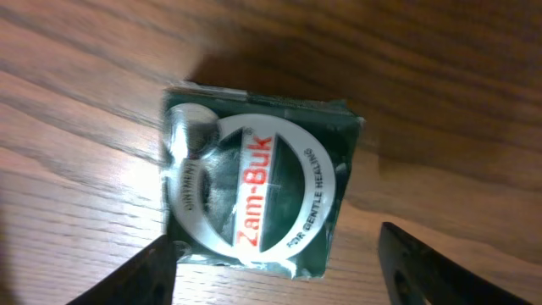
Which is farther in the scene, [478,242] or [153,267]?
[478,242]

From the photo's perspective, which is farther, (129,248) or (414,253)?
(129,248)

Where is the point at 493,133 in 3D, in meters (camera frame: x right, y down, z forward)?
(0.095, -0.008, 0.115)

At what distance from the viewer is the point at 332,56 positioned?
0.336 feet

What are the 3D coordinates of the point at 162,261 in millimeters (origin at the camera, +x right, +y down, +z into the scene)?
(-30, 31, 78)

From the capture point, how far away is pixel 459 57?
0.343 feet

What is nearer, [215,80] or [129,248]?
[215,80]

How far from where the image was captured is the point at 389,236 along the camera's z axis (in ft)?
0.27

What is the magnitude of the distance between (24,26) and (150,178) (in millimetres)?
68

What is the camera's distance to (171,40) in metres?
0.10

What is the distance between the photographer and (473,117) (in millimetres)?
113

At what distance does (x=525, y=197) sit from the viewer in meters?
0.13

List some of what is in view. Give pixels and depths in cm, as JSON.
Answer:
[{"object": "green Zam-Buk box", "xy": [258, 199], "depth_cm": 8.2}]

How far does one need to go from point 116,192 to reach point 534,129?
0.589 feet

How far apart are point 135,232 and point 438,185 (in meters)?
0.14

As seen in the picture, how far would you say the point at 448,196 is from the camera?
124mm

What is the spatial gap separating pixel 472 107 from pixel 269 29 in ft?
0.29

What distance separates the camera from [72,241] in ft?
0.40
